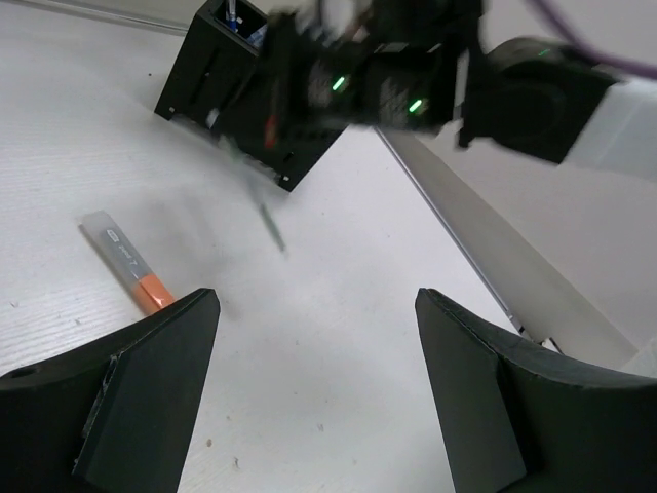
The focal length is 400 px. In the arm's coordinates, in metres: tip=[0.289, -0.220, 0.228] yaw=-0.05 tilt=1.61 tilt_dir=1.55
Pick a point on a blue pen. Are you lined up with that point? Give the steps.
Blue pen: at (233, 23)
Going straight down, the gripper lands at: (149, 441)
Error right in the image ≈ -0.062 m (measured in the arm's xy plane; from this camera angle, the point appears right of the landing spot)
Error up in the image ≈ 0.383 m
Image right, in the arm's axes = (cos(yaw), sin(yaw)) = (cos(-0.05), sin(-0.05)) = (0.999, -0.050)
Image up, in the arm's axes = (-sin(yaw), cos(yaw)) = (0.050, 0.999)
Move = error right × image right + error up × image up = -0.062 × (0.999, -0.050) + 0.383 × (0.050, 0.999) = (-0.043, 0.386) m
Goal = tip + move = (0.289, -0.220) + (-0.043, 0.386) = (0.246, 0.166) m
Distance to move = √((-0.043)² + 0.386²) = 0.388 m
Lined up (within 0.02 m)? 0.388 ≥ 0.02, so no
